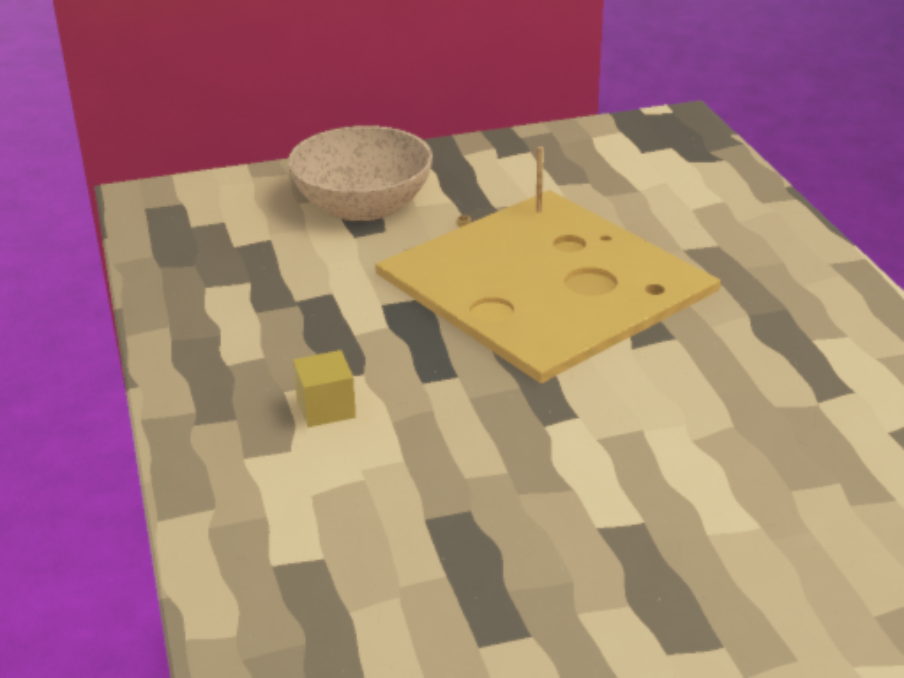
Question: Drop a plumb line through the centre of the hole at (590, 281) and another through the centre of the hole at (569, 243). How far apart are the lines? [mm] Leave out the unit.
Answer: 53

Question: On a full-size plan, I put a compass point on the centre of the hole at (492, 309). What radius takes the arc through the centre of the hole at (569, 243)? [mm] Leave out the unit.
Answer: 104

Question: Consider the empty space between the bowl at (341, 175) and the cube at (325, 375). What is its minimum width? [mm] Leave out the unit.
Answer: 193

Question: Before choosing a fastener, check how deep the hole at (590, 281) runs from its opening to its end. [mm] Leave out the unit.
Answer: 6

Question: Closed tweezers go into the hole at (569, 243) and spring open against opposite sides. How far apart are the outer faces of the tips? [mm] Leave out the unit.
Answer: 25

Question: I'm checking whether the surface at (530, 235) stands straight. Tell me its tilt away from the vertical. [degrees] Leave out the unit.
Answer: 90

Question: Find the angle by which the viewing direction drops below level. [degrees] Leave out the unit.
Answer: 35

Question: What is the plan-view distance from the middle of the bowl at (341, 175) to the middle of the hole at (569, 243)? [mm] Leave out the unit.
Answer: 176

